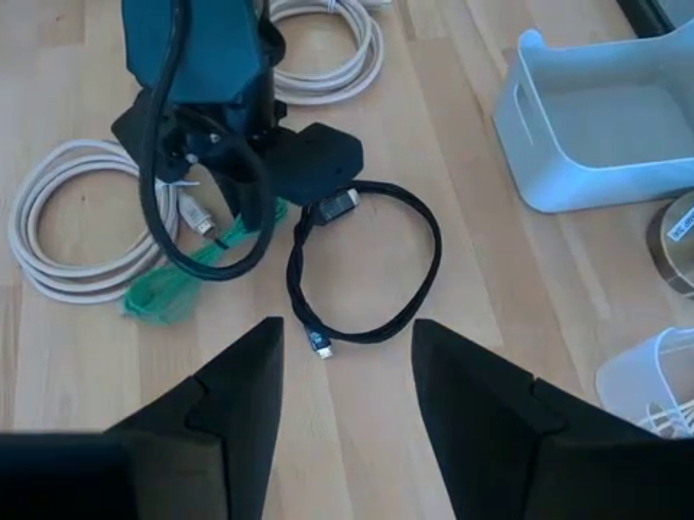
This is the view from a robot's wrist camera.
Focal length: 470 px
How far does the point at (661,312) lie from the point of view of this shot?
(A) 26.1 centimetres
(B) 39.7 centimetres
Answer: B
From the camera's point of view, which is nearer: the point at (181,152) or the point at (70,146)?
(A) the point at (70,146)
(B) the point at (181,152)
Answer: B
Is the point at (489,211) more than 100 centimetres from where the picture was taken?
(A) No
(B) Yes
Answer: A
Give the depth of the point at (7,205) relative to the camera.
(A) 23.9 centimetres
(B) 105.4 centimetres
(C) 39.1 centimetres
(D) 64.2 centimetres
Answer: C
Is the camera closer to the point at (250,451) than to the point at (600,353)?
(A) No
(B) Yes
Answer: B
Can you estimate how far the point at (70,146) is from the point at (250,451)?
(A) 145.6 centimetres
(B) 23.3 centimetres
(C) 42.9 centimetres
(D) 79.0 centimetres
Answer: C
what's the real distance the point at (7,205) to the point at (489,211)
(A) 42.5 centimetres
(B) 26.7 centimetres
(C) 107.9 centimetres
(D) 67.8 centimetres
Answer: A
